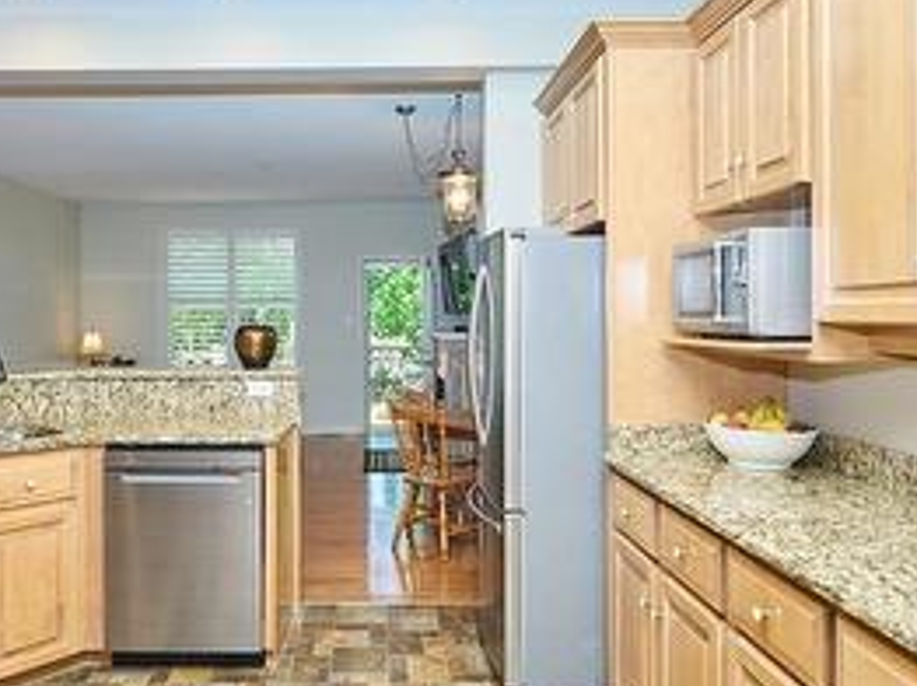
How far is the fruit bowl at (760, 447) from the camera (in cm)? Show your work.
Edges: (703, 430), (816, 438)
Real size ≈ 33.8 cm
Size in pixels = √((816 − 703)² + (438 − 430)²) = 113 px
Focal length ≈ 870 px
Distance = focal length × real size / size in pixels = 870 × 33.8 / 113 = 260.2 cm
